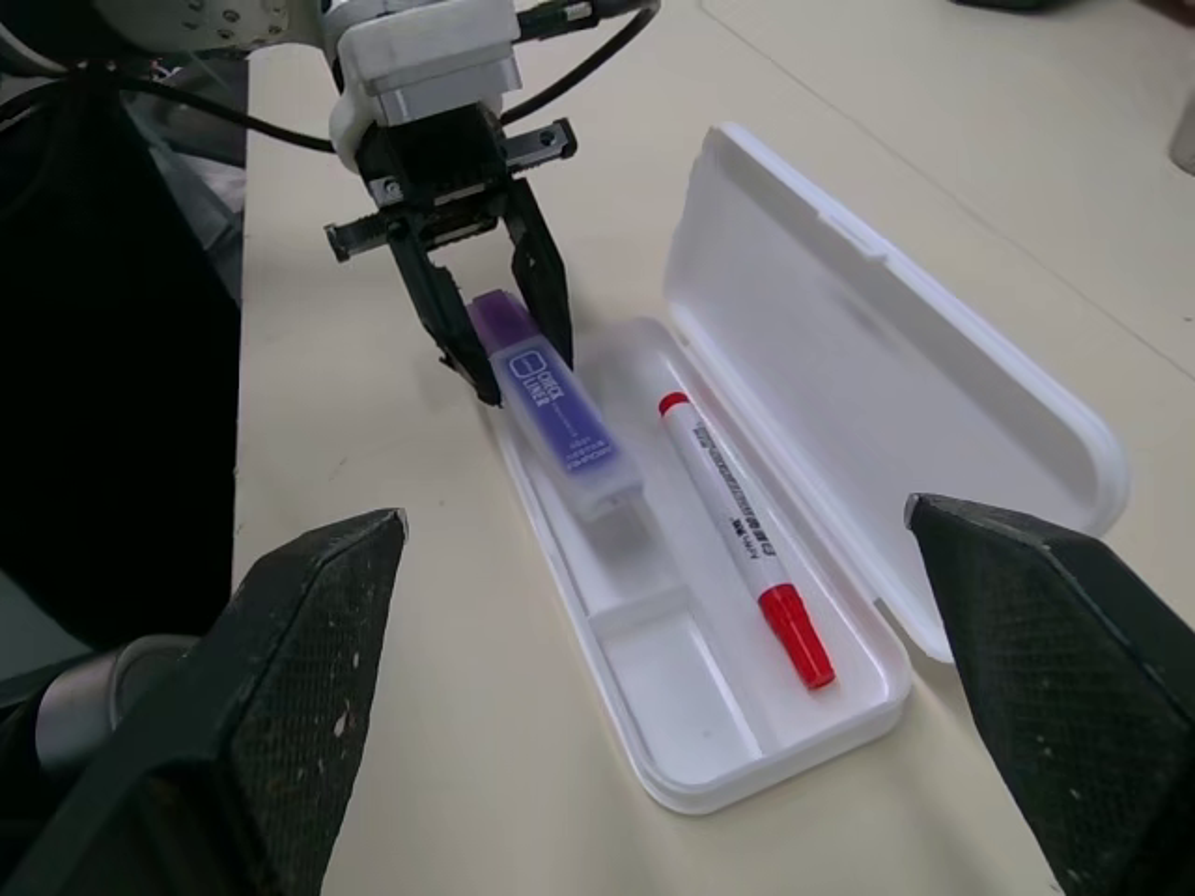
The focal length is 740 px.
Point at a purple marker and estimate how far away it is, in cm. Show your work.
Location: (559, 424)
Edges: (517, 421), (577, 379)
Size in pixels = sqrt((577 - 517)**2 + (421 - 379)**2) = 73 px
Physical size ~ 2.6 cm
Distance = focal length * physical size / size in pixels = 740 * 2.6 / 73 = 26.4 cm
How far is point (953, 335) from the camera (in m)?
0.188
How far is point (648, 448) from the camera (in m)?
0.297
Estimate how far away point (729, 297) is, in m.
0.289
